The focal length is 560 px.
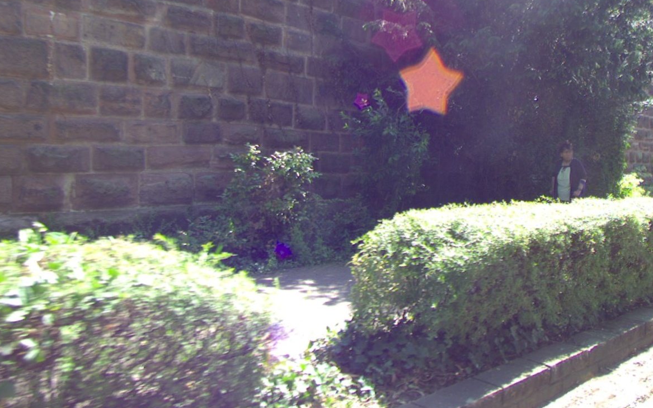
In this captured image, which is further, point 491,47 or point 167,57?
point 491,47

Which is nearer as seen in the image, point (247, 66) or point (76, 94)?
point (76, 94)

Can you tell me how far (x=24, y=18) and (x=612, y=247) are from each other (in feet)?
22.7

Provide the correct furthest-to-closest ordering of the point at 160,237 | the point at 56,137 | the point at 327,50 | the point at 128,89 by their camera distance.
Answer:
the point at 327,50 > the point at 128,89 > the point at 56,137 > the point at 160,237

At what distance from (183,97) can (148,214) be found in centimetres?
173

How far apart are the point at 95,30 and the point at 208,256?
3.35 metres

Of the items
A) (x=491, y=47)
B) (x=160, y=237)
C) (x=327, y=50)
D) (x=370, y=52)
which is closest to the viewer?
(x=160, y=237)

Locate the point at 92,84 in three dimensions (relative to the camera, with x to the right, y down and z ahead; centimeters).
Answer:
(-313, -153, 729)

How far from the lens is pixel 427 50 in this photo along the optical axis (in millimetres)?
9546

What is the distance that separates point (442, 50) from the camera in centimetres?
895

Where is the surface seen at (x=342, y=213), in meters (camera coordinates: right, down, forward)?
(0.26, 0.15, 9.55)

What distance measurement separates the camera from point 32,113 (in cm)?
682

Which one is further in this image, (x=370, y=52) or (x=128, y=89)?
(x=370, y=52)

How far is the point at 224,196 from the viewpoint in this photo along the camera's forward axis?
8.80 meters

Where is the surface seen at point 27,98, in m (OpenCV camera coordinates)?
(-3.70, -1.25, 6.76)

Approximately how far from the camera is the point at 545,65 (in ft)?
29.0

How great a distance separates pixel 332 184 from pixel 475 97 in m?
2.97

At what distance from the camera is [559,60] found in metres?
9.89

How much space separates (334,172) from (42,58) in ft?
17.5

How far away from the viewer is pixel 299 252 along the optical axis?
24.1ft

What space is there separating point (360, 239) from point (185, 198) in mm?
2715

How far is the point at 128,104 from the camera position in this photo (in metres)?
7.61

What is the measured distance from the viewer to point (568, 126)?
1163cm
